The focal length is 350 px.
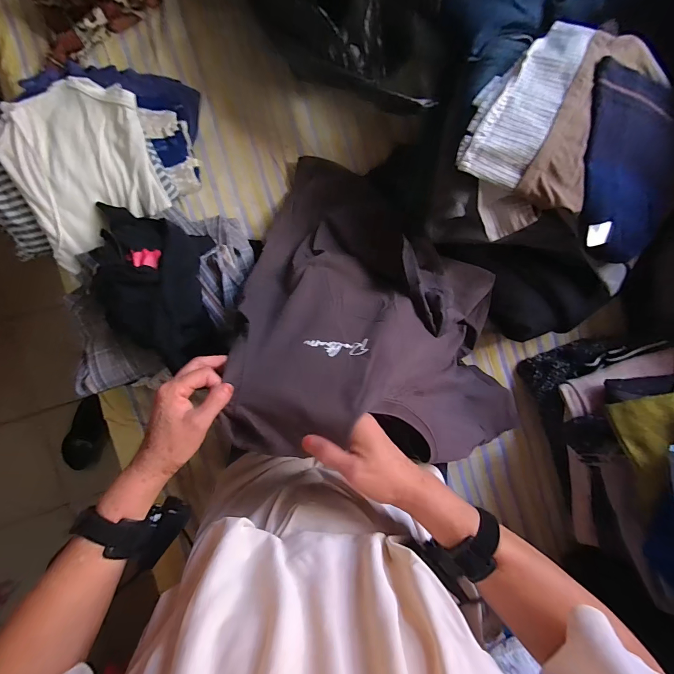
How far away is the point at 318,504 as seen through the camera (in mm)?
402

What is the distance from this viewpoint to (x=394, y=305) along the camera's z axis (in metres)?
0.548

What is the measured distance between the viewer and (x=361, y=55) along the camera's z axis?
1.825 ft

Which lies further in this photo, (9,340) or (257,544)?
(9,340)

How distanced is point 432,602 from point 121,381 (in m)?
0.530

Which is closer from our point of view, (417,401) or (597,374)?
(417,401)

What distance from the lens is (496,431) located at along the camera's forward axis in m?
0.668

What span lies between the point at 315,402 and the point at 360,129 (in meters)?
0.562

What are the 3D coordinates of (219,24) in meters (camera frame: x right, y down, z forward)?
(-0.218, -0.580, 0.652)

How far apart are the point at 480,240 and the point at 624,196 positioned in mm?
207

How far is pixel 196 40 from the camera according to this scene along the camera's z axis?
2.127ft

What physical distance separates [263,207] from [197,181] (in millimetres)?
131

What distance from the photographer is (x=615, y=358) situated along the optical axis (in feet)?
2.094

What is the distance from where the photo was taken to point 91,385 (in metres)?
0.555

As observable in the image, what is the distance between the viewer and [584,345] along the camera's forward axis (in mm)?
695

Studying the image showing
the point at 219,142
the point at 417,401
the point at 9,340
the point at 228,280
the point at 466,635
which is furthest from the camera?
the point at 9,340

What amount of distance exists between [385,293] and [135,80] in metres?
0.591

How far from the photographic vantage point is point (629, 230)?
1.768 feet

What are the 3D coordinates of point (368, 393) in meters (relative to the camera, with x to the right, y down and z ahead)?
(0.035, 0.063, 0.389)

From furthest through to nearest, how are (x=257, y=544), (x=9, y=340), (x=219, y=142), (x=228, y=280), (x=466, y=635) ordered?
(x=9, y=340)
(x=219, y=142)
(x=228, y=280)
(x=257, y=544)
(x=466, y=635)

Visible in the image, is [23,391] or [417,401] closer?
[417,401]

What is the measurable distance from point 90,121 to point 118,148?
0.052 m

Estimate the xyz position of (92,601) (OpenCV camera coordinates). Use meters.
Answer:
(-0.221, 0.240, 0.319)
